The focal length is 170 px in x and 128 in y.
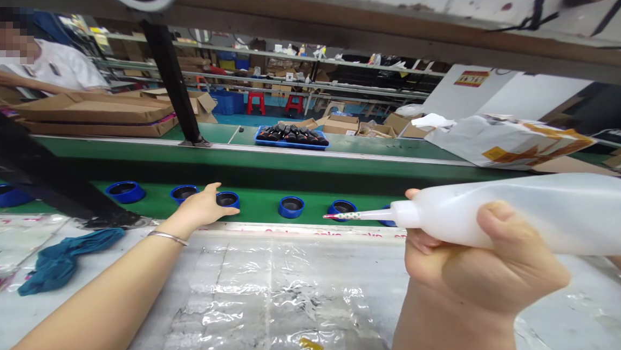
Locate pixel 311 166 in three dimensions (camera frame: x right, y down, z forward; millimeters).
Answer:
(1, -41, 670)

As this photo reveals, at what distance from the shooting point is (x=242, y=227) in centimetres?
34.1

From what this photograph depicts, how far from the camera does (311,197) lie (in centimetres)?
58.4

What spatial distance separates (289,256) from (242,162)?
0.482 meters

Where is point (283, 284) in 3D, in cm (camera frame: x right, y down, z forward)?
(-4.4, 23.8, 26.1)

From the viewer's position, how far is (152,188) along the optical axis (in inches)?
15.25

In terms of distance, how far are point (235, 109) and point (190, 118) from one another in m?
3.325

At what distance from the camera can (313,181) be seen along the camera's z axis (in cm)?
68.2

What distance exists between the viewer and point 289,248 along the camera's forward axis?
318mm

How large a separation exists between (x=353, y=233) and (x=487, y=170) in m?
0.924

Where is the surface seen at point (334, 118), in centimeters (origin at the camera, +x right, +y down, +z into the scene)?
(30.2, -100.0, 239.8)

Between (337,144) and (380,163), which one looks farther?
(337,144)

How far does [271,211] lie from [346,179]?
38.5cm

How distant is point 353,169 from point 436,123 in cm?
81.9

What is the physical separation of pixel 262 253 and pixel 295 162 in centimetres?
44.6

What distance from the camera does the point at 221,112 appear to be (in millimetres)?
3037

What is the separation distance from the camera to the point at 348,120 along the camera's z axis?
2.425 metres

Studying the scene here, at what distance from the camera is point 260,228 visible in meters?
0.351

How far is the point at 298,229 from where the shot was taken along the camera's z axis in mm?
370
